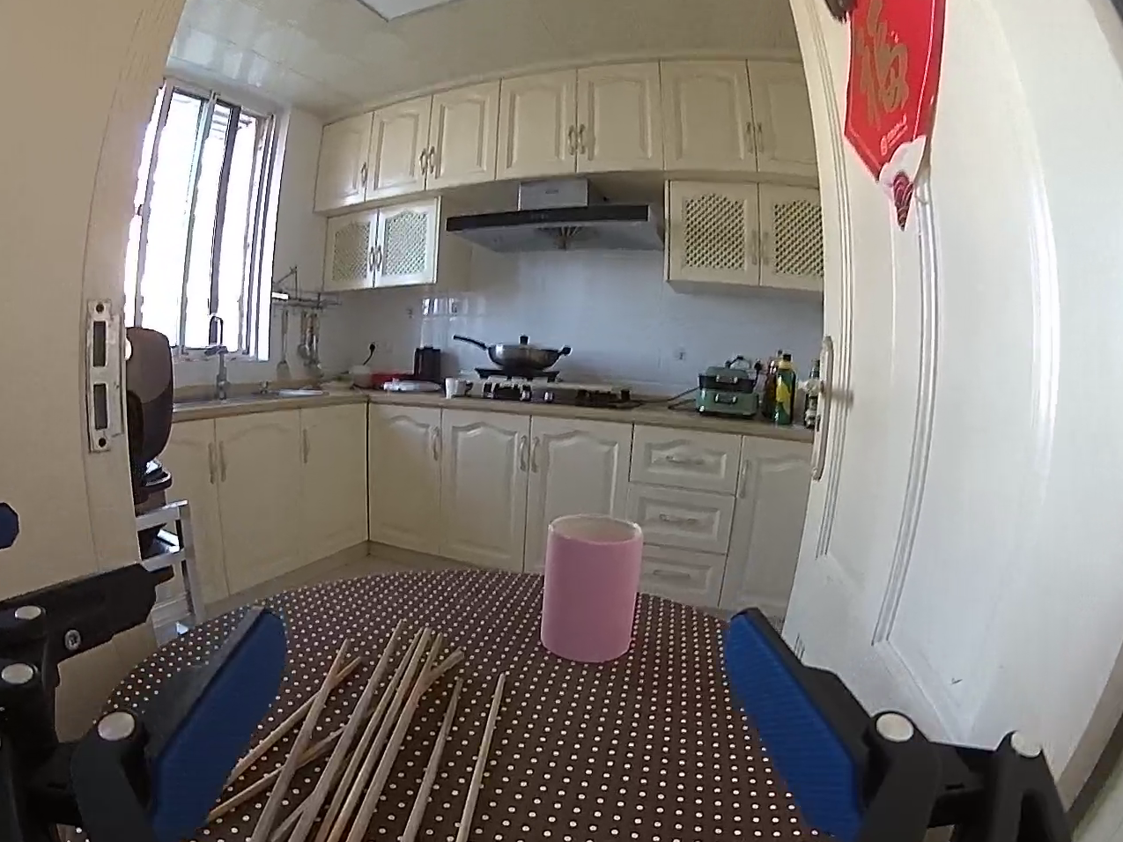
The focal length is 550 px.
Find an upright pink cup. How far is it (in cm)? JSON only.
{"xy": [588, 599], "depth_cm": 41.3}
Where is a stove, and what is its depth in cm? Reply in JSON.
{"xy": [552, 394], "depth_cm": 216.8}
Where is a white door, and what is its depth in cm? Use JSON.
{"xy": [945, 456], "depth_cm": 39.6}
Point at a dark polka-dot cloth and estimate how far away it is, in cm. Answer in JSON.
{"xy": [638, 808], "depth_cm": 25.3}
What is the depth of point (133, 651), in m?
0.43
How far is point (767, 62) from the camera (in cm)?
155.5
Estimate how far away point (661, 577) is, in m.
1.93
